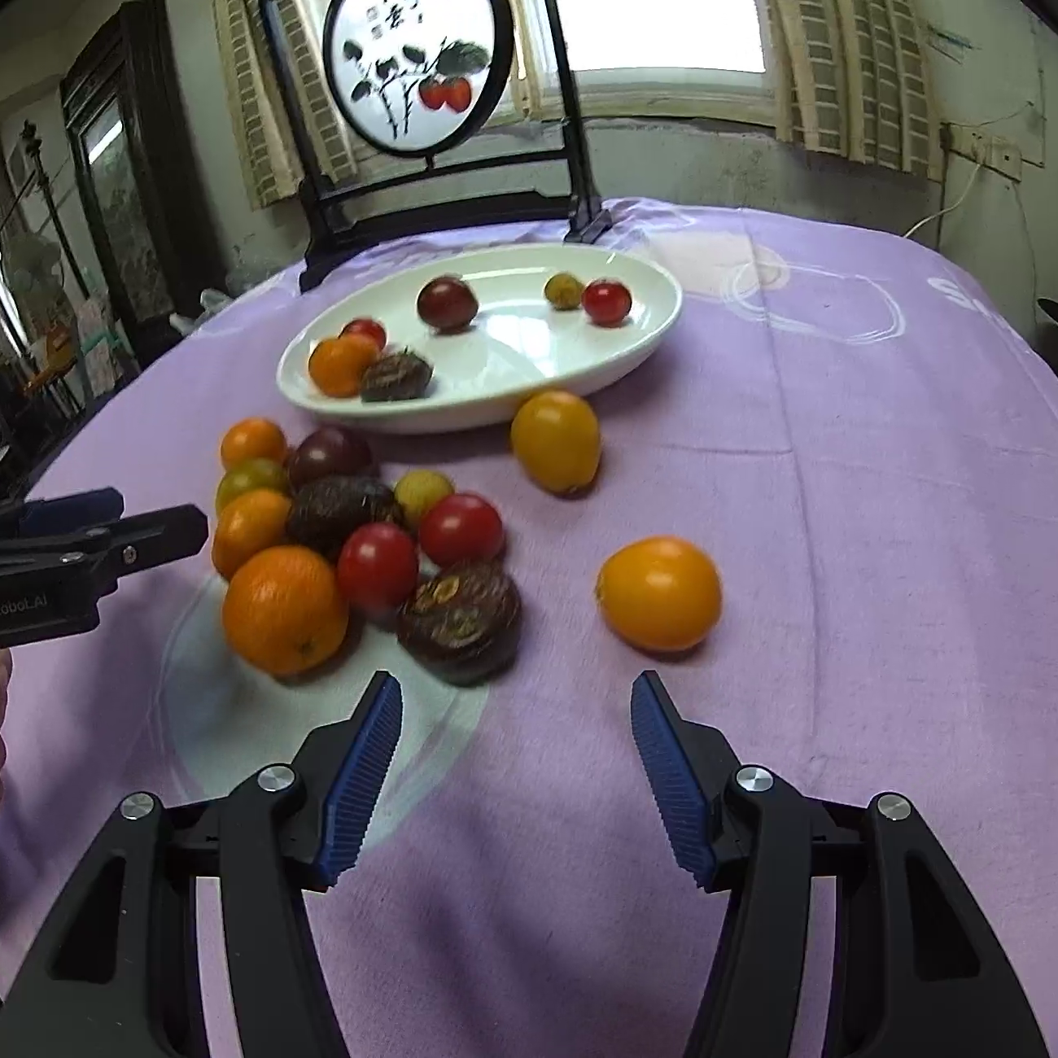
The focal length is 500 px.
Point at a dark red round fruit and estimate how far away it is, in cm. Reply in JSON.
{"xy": [607, 303], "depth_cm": 27.5}
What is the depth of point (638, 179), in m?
0.844
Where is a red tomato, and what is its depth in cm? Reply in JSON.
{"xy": [377, 570], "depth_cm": 15.6}
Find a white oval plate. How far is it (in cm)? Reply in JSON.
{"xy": [522, 347], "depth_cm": 29.0}
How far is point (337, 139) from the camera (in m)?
0.851
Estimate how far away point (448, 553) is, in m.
0.173
